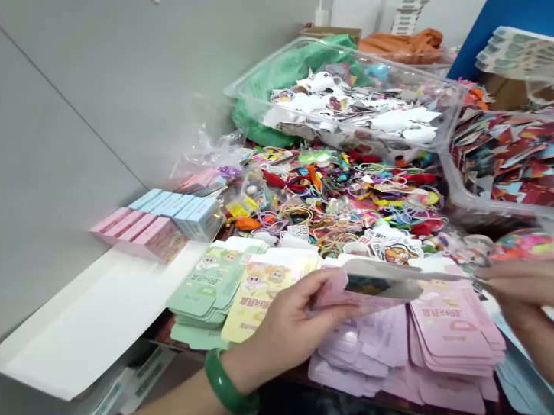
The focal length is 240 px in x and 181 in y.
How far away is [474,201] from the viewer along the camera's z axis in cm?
35.9

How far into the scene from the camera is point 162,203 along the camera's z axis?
0.43 metres

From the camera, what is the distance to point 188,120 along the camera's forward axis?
1.11 metres

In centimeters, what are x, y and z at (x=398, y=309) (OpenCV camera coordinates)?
(15.0, 16.6, 30.4)

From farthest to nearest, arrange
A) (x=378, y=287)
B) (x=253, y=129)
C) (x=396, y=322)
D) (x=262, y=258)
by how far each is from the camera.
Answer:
(x=253, y=129)
(x=262, y=258)
(x=396, y=322)
(x=378, y=287)

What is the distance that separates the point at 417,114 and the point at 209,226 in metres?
0.52

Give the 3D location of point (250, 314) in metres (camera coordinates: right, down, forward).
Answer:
(-0.032, 0.175, 0.320)

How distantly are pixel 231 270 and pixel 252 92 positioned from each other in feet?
1.61

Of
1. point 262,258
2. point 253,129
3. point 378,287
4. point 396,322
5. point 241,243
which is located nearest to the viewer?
point 378,287

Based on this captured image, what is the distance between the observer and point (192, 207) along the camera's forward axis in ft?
1.38

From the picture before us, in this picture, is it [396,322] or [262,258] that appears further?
[262,258]

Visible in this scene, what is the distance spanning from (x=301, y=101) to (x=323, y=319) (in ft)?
1.89

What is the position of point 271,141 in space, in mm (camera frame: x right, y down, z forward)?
(-14, -240, 628)

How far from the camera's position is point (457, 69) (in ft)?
2.89

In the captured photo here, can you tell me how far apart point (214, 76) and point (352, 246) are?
4.286 feet

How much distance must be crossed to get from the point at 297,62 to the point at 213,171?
0.43 metres

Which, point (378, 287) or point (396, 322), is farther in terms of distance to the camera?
point (396, 322)

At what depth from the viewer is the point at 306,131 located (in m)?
0.52

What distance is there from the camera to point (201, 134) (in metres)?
0.57

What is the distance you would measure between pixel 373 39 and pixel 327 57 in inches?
42.90

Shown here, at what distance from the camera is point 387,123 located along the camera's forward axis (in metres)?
0.46

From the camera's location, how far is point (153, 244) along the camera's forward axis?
0.39m

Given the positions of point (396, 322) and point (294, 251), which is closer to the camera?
point (396, 322)
